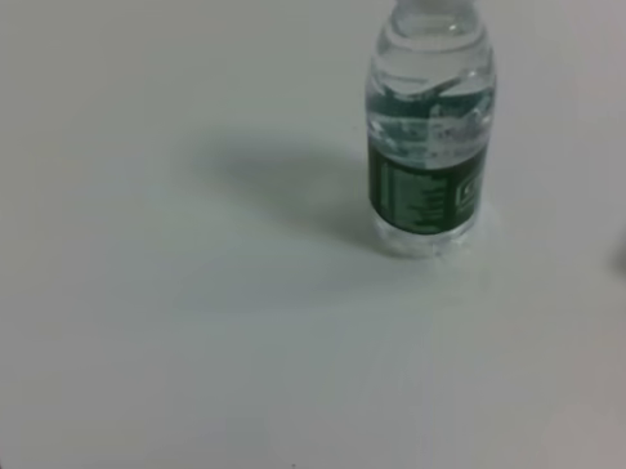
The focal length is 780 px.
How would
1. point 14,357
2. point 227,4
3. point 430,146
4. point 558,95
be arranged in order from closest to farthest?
point 430,146
point 14,357
point 558,95
point 227,4

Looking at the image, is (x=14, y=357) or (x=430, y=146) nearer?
(x=430, y=146)

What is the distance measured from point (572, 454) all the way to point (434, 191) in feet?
0.445

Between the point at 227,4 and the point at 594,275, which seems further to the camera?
the point at 227,4

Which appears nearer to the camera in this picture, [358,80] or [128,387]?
[128,387]

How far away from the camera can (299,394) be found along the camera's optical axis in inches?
15.37

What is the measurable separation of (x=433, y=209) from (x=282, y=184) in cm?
11.6

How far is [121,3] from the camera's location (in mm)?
603

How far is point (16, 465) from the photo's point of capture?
1.243 feet

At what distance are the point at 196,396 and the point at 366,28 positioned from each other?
301 mm

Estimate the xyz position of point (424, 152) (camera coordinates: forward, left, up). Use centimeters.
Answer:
(35.9, -5.1, 3.8)

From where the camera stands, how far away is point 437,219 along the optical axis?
40.2cm

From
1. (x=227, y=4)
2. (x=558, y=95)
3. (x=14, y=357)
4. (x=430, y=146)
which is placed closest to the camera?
(x=430, y=146)

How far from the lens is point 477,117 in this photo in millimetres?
349

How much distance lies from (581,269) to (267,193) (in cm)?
18.4

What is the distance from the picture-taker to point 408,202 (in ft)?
1.292

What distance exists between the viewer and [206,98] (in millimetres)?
530

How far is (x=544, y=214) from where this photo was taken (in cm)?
44.8

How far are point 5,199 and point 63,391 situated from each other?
14.6 cm

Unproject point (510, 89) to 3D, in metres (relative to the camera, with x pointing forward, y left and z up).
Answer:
(0.514, -0.130, 0.095)

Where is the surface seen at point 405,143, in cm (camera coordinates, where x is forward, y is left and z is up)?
(35.8, -4.2, 4.2)

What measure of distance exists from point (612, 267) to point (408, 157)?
140mm

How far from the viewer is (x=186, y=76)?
546 millimetres
